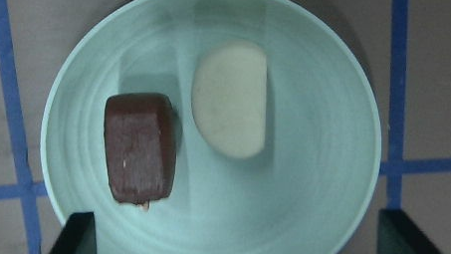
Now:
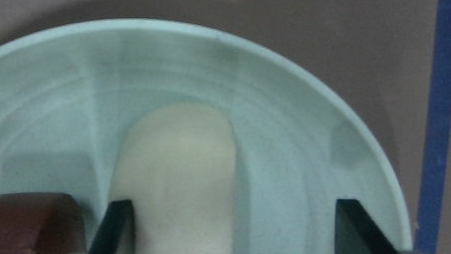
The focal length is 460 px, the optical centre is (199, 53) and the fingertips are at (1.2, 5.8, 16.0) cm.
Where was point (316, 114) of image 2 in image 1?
[318, 44]
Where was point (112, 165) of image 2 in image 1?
[191, 81]
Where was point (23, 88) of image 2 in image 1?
[139, 30]
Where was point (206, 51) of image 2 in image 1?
[250, 4]
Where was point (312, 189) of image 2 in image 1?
[317, 99]
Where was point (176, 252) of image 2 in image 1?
[231, 119]
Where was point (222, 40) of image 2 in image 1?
out of view
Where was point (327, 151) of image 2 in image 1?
[326, 71]
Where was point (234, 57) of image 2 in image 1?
[267, 8]
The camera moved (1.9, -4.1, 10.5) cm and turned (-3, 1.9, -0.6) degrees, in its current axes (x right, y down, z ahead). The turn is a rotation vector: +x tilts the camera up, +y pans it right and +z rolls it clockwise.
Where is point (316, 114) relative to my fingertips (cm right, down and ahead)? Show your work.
Same point in image 1: (318, 44)
Lens distortion: small
Without the rotation = (318, 44) rotated by (3, -1.9, 0.6) degrees = (302, 21)
Disparity in y = 21 - 114 = -93 px
Pixels from centre = 21 - 53 = -32 px
Depth = (focal length · move down - pixels from centre · move ahead) / disparity = (460 · (-4.1) - (-32) · 10.5) / (-93) = (-1886 - (-336)) / (-93) = -1550 / (-93) = 16.7 cm
Right of the camera = (x - centre x) · depth / focal length = (316 - 199) · 16.7 / 460 = 4.2 cm
Down from the camera = (y - centre y) · depth / focal length = (114 - 53) · 16.7 / 460 = 2.2 cm
Offset = (right, down, depth) - fingertips = (4.2, 2.2, 16.7) - (1.2, 5.8, 16.0) = (3.0, -3.6, 0.7) cm
Would closing now pinch that exact spot? no
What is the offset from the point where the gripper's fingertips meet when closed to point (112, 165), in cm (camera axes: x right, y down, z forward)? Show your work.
Same point in image 1: (191, 81)
Lens distortion: small
Without the rotation = (191, 81) rotated by (3, -1.9, 0.6) degrees = (176, 57)
Disparity in y = 57 - 165 = -108 px
Pixels from centre = 57 - 53 = 4 px
Depth = (focal length · move down - pixels from centre · move ahead) / disparity = (460 · (-4.1) - 4 · 10.5) / (-108) = (-1886 - 42) / (-108) = -1928 / (-108) = 17.9 cm
Right of the camera = (x - centre x) · depth / focal length = (112 - 199) · 17.9 / 460 = -3.4 cm
Down from the camera = (y - centre y) · depth / focal length = (165 - 53) · 17.9 / 460 = 4.4 cm
Offset = (right, down, depth) - fingertips = (-3.4, 4.4, 17.9) - (1.2, 5.8, 16.0) = (-4.6, -1.4, 1.9) cm
Would closing now pinch that exact spot? no
